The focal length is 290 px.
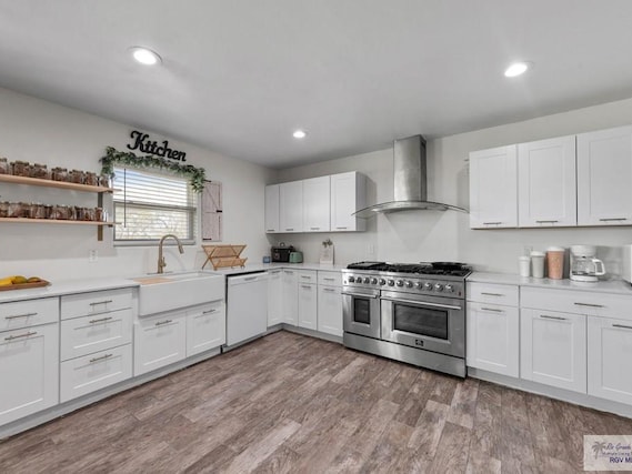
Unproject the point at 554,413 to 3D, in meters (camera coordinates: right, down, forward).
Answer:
(1.87, 1.39, 2.30)

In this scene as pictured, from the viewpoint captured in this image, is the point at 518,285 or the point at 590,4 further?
the point at 518,285

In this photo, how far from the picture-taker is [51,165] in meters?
2.63

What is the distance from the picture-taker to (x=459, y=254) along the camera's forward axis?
3.55 metres

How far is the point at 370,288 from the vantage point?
3.45 meters

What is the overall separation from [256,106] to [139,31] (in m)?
1.14

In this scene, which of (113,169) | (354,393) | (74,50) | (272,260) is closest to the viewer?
(74,50)

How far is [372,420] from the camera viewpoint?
7.23 feet

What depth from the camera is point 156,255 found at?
3.42 m

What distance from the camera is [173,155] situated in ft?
11.7

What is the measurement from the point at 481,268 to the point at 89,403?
4.07 m

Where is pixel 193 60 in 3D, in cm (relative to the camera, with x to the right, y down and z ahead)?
(-88, -126, 206)

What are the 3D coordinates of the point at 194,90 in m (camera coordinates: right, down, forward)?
(-1.04, -1.26, 2.46)

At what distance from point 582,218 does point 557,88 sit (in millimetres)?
1160

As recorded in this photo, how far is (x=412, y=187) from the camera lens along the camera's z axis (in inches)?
142

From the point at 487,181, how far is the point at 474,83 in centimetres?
110

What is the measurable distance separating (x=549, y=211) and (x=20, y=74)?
465cm

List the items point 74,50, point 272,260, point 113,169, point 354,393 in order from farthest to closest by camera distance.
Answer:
point 272,260 → point 113,169 → point 354,393 → point 74,50

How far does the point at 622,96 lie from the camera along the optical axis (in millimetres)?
2636

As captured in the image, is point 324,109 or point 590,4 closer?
point 590,4

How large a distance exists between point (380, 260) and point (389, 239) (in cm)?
33

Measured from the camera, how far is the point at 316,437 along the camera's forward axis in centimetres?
201

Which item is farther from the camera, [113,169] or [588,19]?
[113,169]
